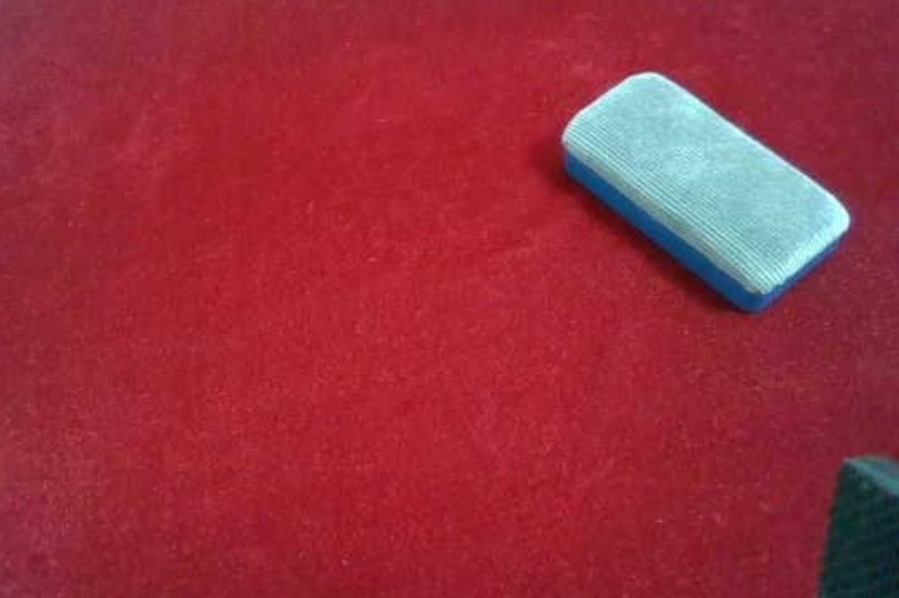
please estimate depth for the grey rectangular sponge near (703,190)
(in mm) 407 mm.
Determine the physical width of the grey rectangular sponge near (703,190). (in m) 0.056 m.
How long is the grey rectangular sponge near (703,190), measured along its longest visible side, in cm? 11.3 cm.
